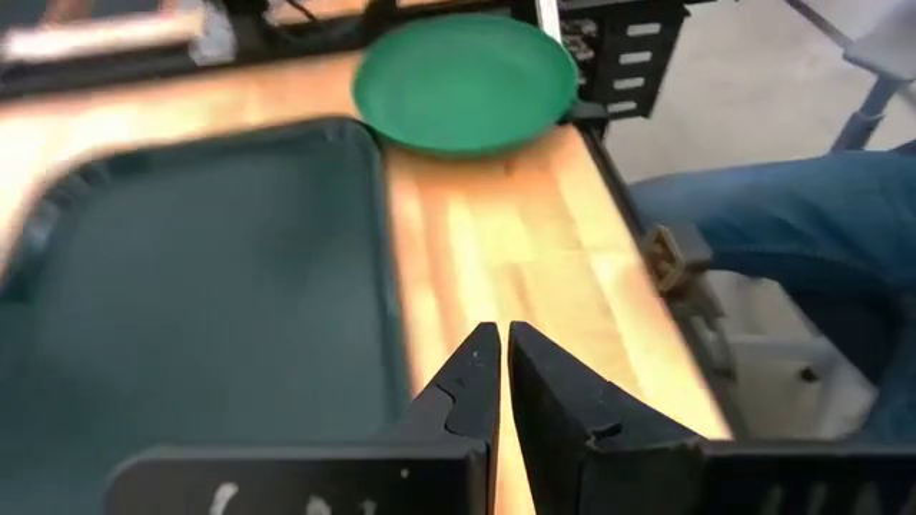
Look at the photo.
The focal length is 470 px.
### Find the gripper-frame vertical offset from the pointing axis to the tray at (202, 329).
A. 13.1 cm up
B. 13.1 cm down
B

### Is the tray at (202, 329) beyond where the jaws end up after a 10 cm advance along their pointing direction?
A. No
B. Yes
B

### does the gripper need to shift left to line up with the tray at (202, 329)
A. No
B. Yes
B

